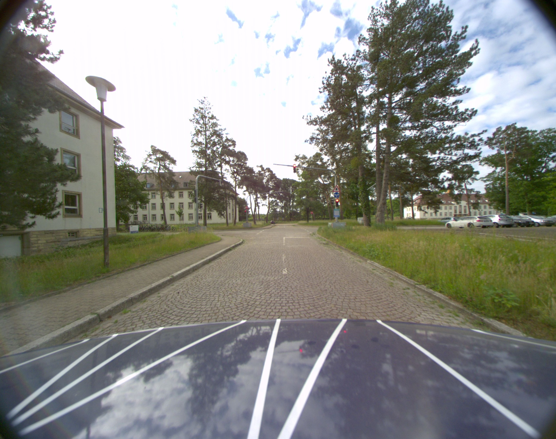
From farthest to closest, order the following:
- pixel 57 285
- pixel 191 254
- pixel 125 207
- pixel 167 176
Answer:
pixel 167 176 → pixel 125 207 → pixel 191 254 → pixel 57 285

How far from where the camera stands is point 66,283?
15.3 ft

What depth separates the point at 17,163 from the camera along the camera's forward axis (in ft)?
19.8

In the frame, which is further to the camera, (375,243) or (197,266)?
(375,243)

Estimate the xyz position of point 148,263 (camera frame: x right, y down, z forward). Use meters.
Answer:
(-4.66, 1.50, 6.98)

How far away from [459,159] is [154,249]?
23301mm

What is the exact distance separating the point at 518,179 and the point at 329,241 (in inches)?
3271

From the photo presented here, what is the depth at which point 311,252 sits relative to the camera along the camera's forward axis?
9.45 metres

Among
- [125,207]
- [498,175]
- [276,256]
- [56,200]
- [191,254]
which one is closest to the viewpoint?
[276,256]

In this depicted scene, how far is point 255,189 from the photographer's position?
40524 mm

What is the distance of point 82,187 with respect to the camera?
57.2ft

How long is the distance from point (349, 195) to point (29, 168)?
5142 cm

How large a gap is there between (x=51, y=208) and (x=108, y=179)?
1405 centimetres

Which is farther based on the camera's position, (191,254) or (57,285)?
(191,254)

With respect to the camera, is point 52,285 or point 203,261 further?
point 203,261

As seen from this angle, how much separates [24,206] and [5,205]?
25.1 inches

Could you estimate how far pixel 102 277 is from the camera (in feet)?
17.3

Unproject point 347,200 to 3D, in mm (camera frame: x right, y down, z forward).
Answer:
(14629, -4401, 41562)

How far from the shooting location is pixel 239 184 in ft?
123

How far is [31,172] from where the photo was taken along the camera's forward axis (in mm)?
6036

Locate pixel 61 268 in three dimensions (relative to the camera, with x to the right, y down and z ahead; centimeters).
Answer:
(-623, 133, 559)

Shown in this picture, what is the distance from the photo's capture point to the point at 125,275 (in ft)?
19.0

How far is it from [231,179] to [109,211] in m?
21.3
